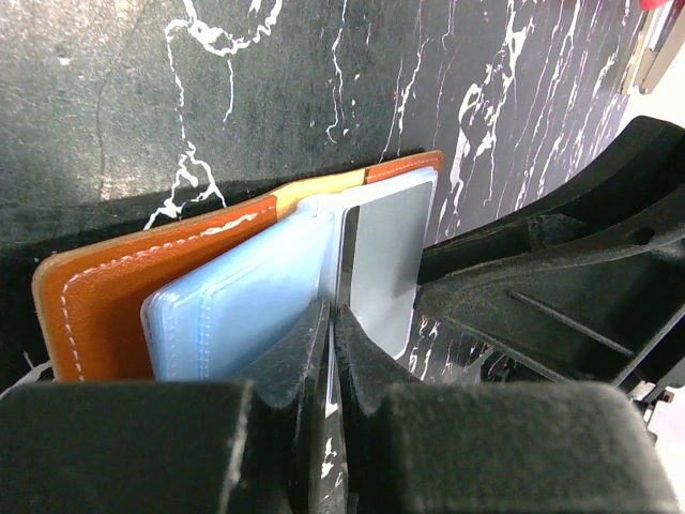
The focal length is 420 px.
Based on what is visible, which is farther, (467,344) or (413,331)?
(467,344)

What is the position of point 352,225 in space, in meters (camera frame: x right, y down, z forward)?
(0.006, -0.011, 0.136)

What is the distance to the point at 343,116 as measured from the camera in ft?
0.428

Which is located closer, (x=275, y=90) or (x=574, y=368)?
(x=275, y=90)

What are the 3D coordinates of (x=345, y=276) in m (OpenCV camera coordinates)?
(0.003, 0.006, 0.143)

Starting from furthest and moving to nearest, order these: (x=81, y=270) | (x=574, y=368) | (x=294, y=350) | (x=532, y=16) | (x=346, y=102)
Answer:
(x=532, y=16) → (x=574, y=368) → (x=346, y=102) → (x=294, y=350) → (x=81, y=270)

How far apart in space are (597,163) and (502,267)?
7.3cm

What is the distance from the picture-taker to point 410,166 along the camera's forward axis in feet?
0.521

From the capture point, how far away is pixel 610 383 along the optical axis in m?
0.157

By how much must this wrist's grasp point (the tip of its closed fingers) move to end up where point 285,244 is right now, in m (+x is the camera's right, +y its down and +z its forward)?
(-0.011, -0.023, -0.041)

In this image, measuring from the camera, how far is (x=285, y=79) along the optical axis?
4.27 inches

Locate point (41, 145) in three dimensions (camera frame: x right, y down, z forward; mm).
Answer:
(-51, -20, 72)

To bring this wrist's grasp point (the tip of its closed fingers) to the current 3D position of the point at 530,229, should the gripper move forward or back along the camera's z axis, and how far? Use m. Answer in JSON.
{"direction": "forward", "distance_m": 0.031}

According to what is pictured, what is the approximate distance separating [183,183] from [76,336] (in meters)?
0.039

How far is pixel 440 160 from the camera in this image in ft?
0.592

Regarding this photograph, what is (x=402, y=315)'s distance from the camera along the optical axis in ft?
0.627

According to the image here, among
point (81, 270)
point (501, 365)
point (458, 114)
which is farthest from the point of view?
point (501, 365)

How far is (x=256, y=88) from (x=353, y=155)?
4.7 cm

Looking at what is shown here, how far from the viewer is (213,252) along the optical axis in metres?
0.098

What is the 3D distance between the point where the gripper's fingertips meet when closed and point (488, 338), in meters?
0.067

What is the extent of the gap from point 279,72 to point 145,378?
0.264ft

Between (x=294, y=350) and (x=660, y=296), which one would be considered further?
(x=660, y=296)

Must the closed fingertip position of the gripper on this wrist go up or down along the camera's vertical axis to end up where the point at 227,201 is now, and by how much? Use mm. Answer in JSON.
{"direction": "up", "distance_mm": 34}

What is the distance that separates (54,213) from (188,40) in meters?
0.044

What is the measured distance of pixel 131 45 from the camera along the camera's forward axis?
78mm

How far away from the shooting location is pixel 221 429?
3.3cm
